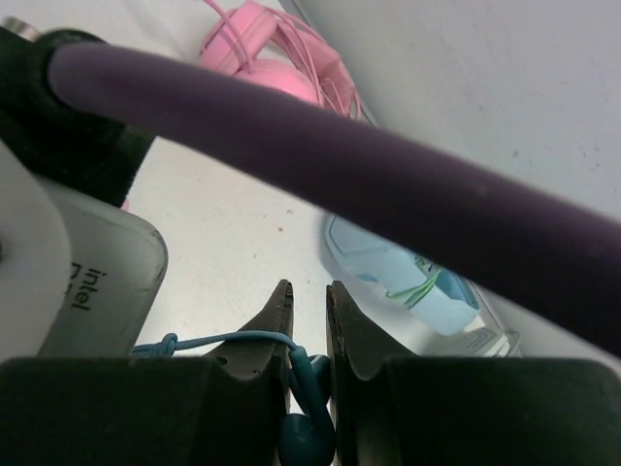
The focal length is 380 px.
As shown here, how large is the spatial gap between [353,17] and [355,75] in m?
0.08

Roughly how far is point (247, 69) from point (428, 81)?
0.925 feet

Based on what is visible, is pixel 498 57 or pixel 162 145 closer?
pixel 162 145

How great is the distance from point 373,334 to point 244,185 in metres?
0.36

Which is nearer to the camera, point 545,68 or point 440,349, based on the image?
point 545,68

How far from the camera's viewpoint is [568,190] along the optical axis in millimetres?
487

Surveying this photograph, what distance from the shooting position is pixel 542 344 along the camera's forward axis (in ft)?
2.06

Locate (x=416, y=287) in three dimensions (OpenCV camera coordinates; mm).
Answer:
(103, 53, 386)

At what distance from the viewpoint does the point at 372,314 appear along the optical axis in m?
0.49

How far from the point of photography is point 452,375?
0.03m

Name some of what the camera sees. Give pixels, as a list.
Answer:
- thin light blue cable (248, 335)

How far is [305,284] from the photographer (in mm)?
448

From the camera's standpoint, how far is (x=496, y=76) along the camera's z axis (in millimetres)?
474

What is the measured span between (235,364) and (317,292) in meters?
0.38

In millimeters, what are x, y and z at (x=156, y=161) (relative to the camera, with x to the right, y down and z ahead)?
(-164, -76, 392)

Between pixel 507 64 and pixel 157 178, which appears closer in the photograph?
pixel 157 178

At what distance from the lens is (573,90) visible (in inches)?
16.94

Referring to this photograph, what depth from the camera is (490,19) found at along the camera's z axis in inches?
17.64
